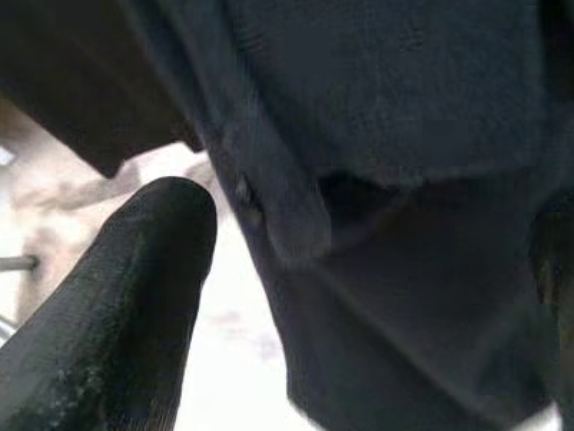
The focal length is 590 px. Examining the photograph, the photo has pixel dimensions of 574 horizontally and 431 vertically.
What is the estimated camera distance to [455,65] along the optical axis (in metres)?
0.092

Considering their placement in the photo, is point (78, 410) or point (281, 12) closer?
point (78, 410)

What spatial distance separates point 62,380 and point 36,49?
841 millimetres

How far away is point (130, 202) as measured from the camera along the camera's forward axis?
0.297 ft

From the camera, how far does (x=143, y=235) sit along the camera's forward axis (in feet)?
0.257

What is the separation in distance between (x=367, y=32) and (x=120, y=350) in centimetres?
6.2

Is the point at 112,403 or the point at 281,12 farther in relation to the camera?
the point at 281,12

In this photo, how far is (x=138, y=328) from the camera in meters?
0.067

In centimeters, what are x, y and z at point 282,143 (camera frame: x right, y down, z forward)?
(-0.1, -1.3, 10.5)

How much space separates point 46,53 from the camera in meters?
0.804

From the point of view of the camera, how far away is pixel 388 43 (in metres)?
0.094

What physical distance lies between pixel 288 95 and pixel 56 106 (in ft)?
2.701

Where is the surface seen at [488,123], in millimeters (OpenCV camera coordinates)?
(34, -15, 95)

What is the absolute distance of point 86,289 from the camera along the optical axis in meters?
0.068

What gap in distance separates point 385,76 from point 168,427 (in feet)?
0.206

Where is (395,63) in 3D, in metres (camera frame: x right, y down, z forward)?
(0.018, -0.025, 0.095)

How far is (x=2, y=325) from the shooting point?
0.816 metres

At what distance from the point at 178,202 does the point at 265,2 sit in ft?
0.122

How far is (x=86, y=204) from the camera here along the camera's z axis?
1011 mm
